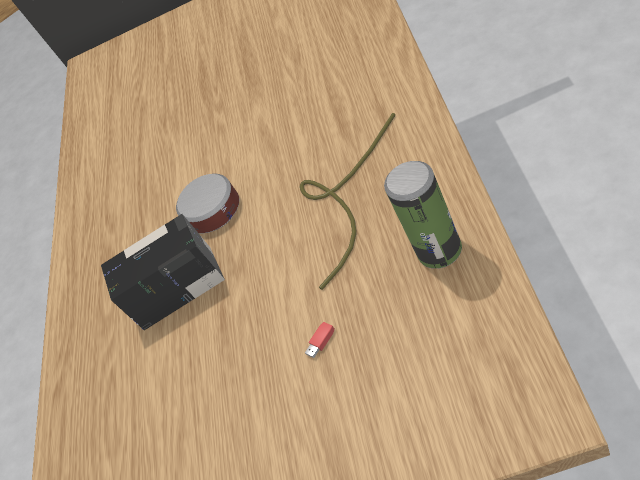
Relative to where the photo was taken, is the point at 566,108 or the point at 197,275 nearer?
the point at 197,275

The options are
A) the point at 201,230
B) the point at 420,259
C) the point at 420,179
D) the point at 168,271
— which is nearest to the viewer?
the point at 420,179

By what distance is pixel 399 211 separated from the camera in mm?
785

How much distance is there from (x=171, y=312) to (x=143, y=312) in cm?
3.7

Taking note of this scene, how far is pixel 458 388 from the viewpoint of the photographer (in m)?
0.76

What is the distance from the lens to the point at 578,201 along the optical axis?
159.4cm

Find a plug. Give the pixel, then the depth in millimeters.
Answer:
[319,339], 850 millimeters

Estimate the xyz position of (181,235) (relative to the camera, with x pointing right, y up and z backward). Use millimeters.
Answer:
(-173, 6, -939)

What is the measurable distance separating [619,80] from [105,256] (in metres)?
1.27

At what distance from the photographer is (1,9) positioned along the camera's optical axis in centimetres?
323.6

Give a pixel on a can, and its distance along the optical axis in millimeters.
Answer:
(423,214), 780 millimeters

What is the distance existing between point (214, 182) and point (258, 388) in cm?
32.2

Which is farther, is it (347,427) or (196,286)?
(196,286)

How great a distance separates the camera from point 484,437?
28.40 inches

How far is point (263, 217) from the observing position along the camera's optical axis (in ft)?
3.33

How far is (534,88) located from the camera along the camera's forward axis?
72.33 inches

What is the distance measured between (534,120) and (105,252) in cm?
110.7

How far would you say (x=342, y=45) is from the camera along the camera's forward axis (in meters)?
1.18

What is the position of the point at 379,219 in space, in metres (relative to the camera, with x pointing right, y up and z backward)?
(0.074, 0.026, -0.936)
